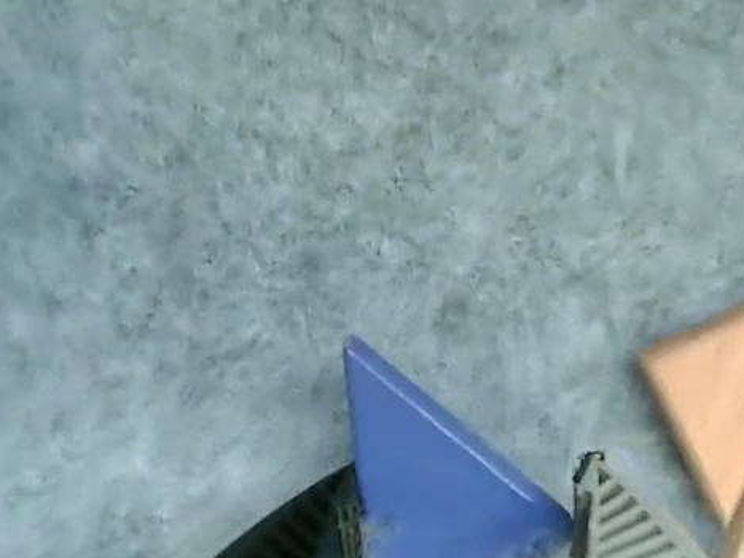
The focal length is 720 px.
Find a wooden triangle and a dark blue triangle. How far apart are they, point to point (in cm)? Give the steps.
Wooden triangle: at (719, 375), depth ≈ 11.9 cm
Dark blue triangle: at (454, 517), depth ≈ 12.3 cm
Offset in the image plane ≈ 5.0 cm
Depth offset = 12.3 - 11.9 = 0.4 cm
Total distance = √(offset in the image plane² + depth offset²) = √(5.0² + 0.4²) = 5.0 cm
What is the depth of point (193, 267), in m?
0.124
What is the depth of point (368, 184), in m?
0.120
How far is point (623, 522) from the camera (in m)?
0.105
